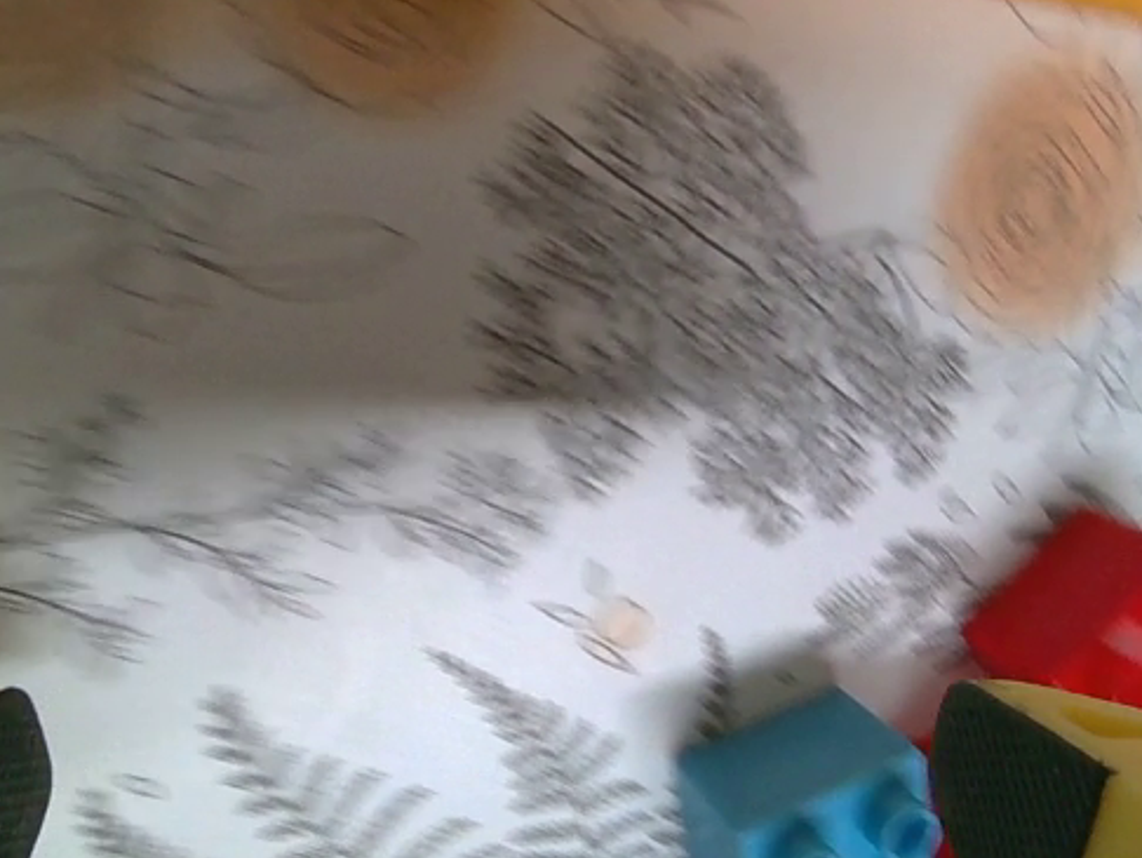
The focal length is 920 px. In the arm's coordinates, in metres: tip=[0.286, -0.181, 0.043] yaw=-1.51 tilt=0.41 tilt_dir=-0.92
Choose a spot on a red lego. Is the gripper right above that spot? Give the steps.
Red lego: at (1105, 614)
Going straight down, the gripper lands at: (406, 607)
Gap right in the picture ≈ 0.112 m
Gap up in the picture ≈ -0.016 m
Picture right, in the arm's axes = (cos(yaw), sin(yaw)) = (cos(-1.51), sin(-1.51)) = (0.061, -0.998)
Picture up, in the arm's axes = (-sin(yaw), cos(yaw)) = (0.998, 0.061)
Move = gap right × picture right + gap up × picture up = 0.112 × (0.061, -0.998) + (-0.016) × (0.998, 0.061) = (-0.009, -0.113) m
Target = tip + move = (0.286, -0.181) + (-0.009, -0.113) = (0.277, -0.294) m
Distance to move = √((-0.009)² + (-0.113)²) = 0.113 m
Lined up (within 0.02 m)? 0.113 ≥ 0.02, so no
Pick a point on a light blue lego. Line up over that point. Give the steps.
Light blue lego: at (814, 828)
Going straight down, the gripper lands at: (406, 607)
Gap right in the picture ≈ 0.053 m
Gap up in the picture ≈ -0.035 m
Picture right, in the arm's axes = (cos(yaw), sin(yaw)) = (cos(-1.51), sin(-1.51)) = (0.061, -0.998)
Picture up, in the arm's axes = (-sin(yaw), cos(yaw)) = (0.998, 0.061)
Move = gap right × picture right + gap up × picture up = 0.053 × (0.061, -0.998) + (-0.035) × (0.998, 0.061) = (-0.032, -0.055) m
Target = tip + move = (0.286, -0.181) + (-0.032, -0.055) = (0.254, -0.236) m
Distance to move = √((-0.032)² + (-0.055)²) = 0.064 m
Already lined up (within 0.02 m)? 0.064 ≥ 0.02, so no
